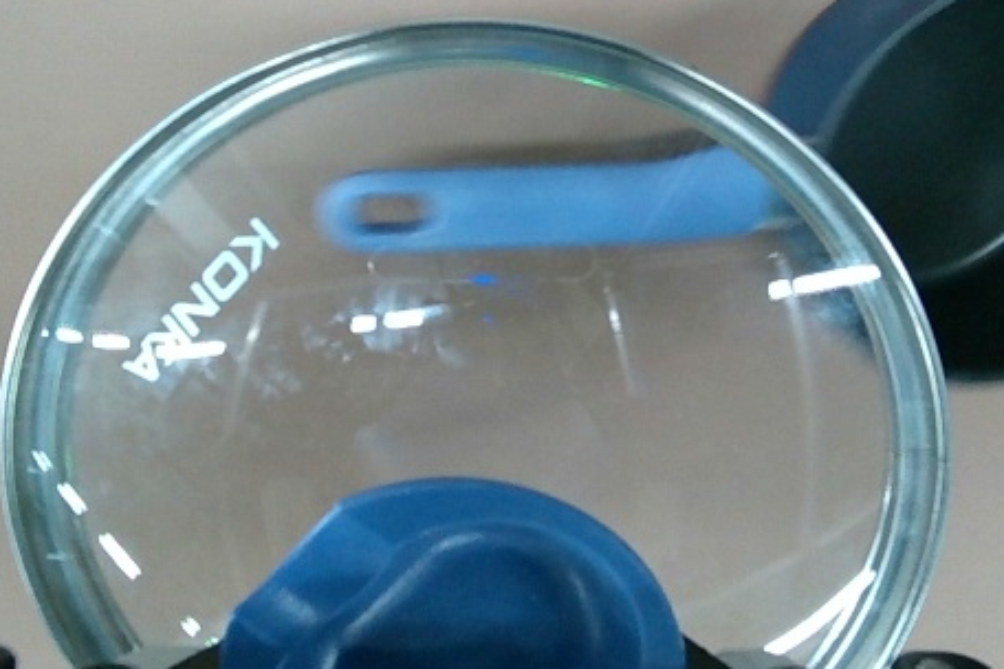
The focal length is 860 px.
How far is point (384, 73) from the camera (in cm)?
16.7
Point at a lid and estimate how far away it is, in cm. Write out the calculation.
Location: (166, 454)
Opposite edges: (14, 334), (936, 363)
Apparent size = sqrt((936 - 14)**2 + (363 - 334)**2) = 922 px
True size ~ 19.2 cm
Distance = focal length * true size / apparent size = 860 * 19.2 / 922 = 17.9 cm
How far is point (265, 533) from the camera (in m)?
0.23
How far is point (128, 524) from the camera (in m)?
0.19
